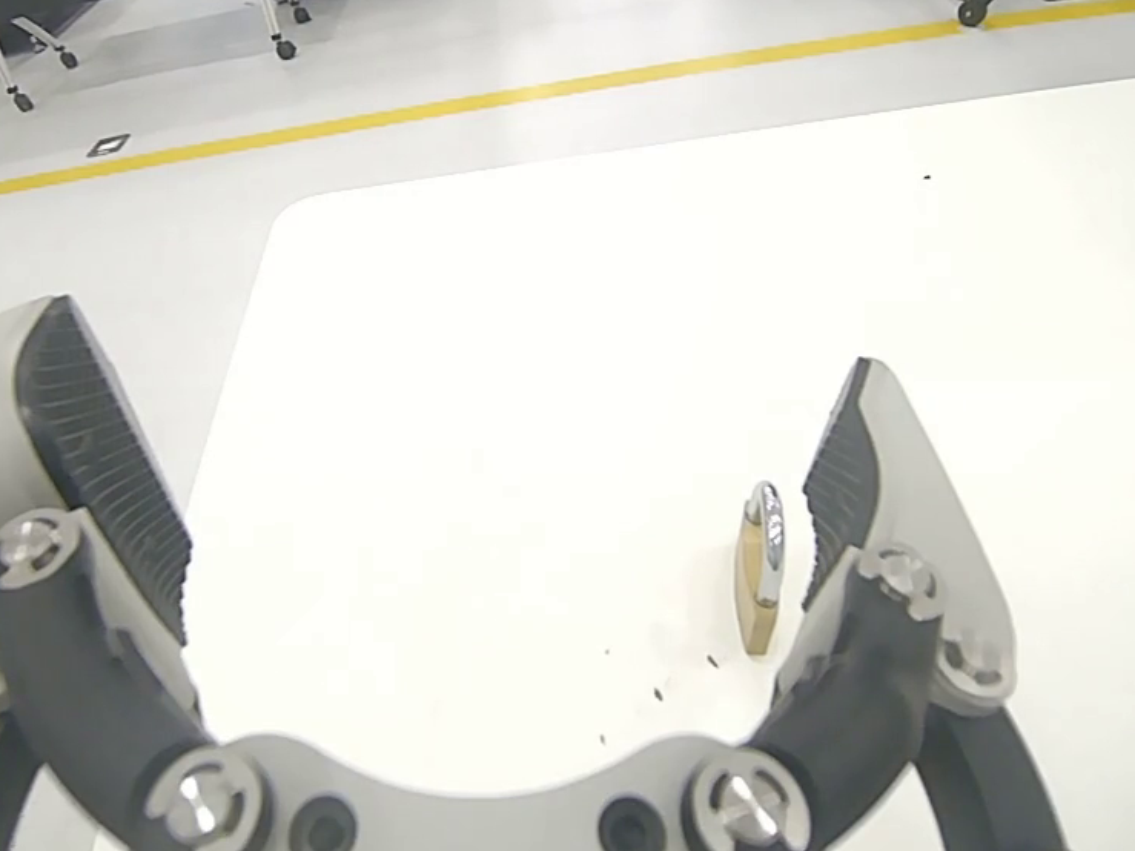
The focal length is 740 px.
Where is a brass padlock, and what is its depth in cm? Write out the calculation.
Position in the image: (761, 573)
Edges: (754, 656), (764, 483)
Size in the image = √((764 - 754)² + (656 - 483)²) = 173 px
Real size ≈ 6.4 cm
Depth = focal length · real size / size in the image = 740 · 6.4 / 173 = 27.4 cm
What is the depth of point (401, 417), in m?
0.369
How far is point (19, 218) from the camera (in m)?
2.003
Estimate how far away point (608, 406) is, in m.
0.353
